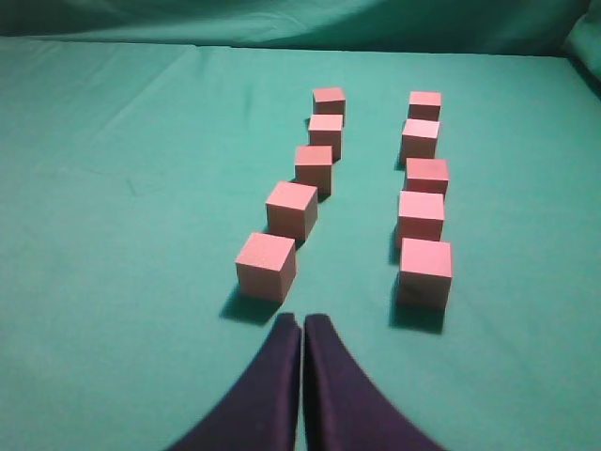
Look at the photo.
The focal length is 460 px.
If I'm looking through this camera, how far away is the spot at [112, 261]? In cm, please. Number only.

32.4

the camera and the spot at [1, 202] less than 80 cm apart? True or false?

true

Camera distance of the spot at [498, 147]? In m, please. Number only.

0.433

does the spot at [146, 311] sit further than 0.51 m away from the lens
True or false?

false

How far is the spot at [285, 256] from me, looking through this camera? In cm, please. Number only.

28.5

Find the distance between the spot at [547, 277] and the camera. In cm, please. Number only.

29.5

